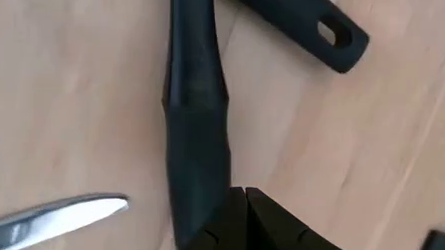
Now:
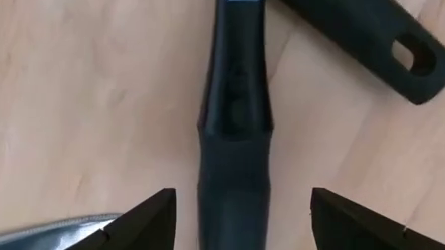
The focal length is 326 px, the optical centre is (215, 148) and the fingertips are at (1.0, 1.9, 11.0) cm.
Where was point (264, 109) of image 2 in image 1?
[220, 81]
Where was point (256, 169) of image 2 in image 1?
[216, 135]
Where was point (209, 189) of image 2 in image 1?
[176, 157]
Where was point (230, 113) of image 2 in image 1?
[191, 87]
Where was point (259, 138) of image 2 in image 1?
[217, 106]
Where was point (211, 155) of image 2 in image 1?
[176, 126]
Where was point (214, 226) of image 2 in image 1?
[184, 191]
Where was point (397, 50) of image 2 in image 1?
[322, 29]
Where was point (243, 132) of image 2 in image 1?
[203, 102]
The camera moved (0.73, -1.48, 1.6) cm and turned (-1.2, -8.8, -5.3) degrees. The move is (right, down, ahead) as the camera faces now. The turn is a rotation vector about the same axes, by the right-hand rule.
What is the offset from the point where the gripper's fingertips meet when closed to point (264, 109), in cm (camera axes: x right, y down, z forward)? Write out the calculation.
In image 1: (220, 81)
Lens distortion: small
Without the rotation = (220, 81) rotated by (1.2, 8.8, 5.3) degrees = (277, 76)
Disparity in y = 76 - 109 = -33 px
Pixels from centre = 76 - 148 = -72 px
Depth = (focal length × move down - pixels from centre × move ahead) / disparity = (326 × (-1.48) - (-72) × 1.6) / (-33) = (-482.48 - (-115.2)) / (-33) = -367.28 / (-33) = 11.1 cm
Right of the camera = (x - centre x) × depth / focal length = (264 - 215) × 11.1 / 326 = 1.7 cm
Down from the camera = (y - centre y) × depth / focal length = (109 - 148) × 11.1 / 326 = -1.3 cm
Offset = (right, down, depth) - fingertips = (1.7, -1.3, 11.1) - (1.0, 1.9, 11.0) = (0.7, -3.2, 0.1) cm
If I closed now, would that point be between the fingertips? no
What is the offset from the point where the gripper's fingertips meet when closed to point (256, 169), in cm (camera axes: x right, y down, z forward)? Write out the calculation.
In image 1: (216, 135)
Lens distortion: small
Without the rotation = (216, 135) rotated by (1.2, 8.8, 5.3) degrees = (268, 130)
Disparity in y = 130 - 169 = -39 px
Pixels from centre = 130 - 148 = -18 px
Depth = (focal length × move down - pixels from centre × move ahead) / disparity = (326 × (-1.48) - (-18) × 1.6) / (-39) = (-482.48 - (-28.8)) / (-39) = -453.68 / (-39) = 11.6 cm
Right of the camera = (x - centre x) × depth / focal length = (256 - 215) × 11.6 / 326 = 1.5 cm
Down from the camera = (y - centre y) × depth / focal length = (169 - 148) × 11.6 / 326 = 0.7 cm
Offset = (right, down, depth) - fingertips = (1.5, 0.7, 11.6) - (1.0, 1.9, 11.0) = (0.5, -1.2, 0.6) cm
If I closed now, would that point be between the fingertips? maybe
